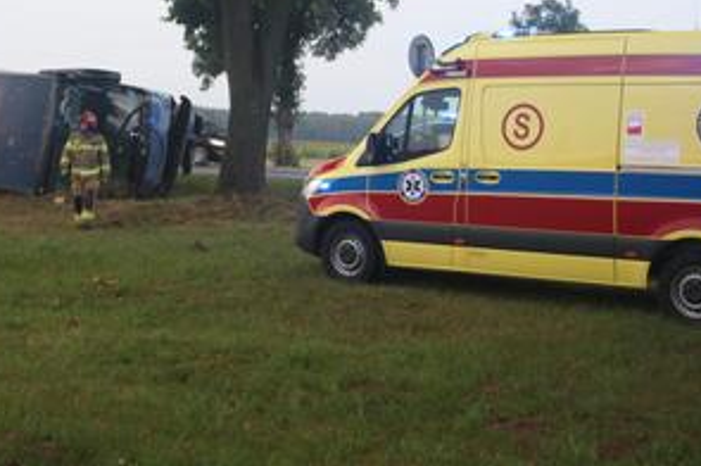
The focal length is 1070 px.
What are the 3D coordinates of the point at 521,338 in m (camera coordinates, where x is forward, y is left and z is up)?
(8.16, -1.25, -0.78)

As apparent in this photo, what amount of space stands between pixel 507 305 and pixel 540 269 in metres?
0.43

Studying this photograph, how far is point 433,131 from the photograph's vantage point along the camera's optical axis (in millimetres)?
10351

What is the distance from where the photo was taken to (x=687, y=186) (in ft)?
29.6

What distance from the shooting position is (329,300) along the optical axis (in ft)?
31.5

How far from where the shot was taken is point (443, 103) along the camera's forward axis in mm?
10265

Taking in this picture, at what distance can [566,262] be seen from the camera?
964 centimetres

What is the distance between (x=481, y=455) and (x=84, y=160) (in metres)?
11.2

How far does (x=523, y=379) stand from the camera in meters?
6.82

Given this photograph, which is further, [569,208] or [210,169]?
[210,169]

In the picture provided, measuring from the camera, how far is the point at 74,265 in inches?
427

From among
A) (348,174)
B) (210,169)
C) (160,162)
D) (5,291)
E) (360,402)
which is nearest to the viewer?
(360,402)

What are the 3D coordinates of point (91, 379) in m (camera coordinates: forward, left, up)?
(6.31, 1.56, -0.88)

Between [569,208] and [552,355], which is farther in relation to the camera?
[569,208]

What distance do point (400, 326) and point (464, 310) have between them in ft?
3.34

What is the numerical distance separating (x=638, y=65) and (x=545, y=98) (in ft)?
2.75

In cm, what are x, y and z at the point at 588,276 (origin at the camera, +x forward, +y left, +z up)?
(955, -203, -37)

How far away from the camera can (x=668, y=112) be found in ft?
29.7

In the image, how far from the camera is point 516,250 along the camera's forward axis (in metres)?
9.88

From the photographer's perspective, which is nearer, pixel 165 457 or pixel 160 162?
pixel 165 457

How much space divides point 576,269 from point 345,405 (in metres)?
4.12

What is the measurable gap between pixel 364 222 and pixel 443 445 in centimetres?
557

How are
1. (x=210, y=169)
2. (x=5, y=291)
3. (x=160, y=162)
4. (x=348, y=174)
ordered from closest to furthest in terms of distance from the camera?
(x=5, y=291) → (x=348, y=174) → (x=160, y=162) → (x=210, y=169)
